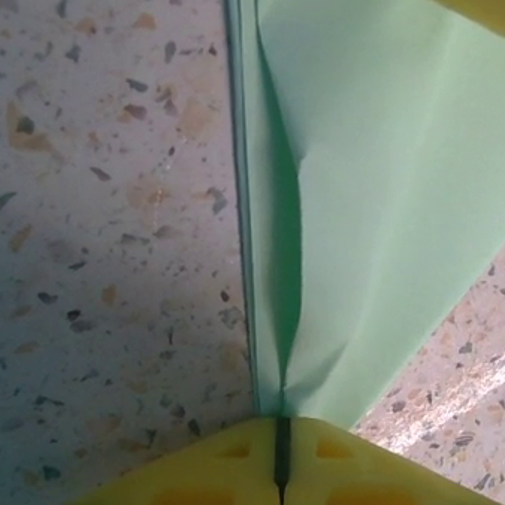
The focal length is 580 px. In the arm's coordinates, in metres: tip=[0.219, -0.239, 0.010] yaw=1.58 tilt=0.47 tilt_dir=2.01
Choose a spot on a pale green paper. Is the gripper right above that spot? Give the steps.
Pale green paper: pixel (402, 135)
Going straight down, the gripper lands at: (276, 442)
Offset right in the picture ≈ 0.020 m
Offset up in the picture ≈ 0.050 m
Picture right, in the arm's axes = (cos(yaw), sin(yaw)) = (cos(1.58), sin(1.58)) = (-0.009, 1.000)
Picture up, in the arm's axes = (-sin(yaw), cos(yaw)) = (-1.000, -0.009)
Move = offset right * picture right + offset up * picture up = 0.020 * (-0.009, 1.000) + 0.050 * (-1.000, -0.009) = (-0.050, 0.020) m
Goal = tip + move = (0.219, -0.239) + (-0.050, 0.020) = (0.169, -0.219) m
Distance to move = sqrt((-0.050)^2 + 0.020^2) = 0.054 m
Lined up (within 0.02 m)? 0.054 >= 0.02, so no
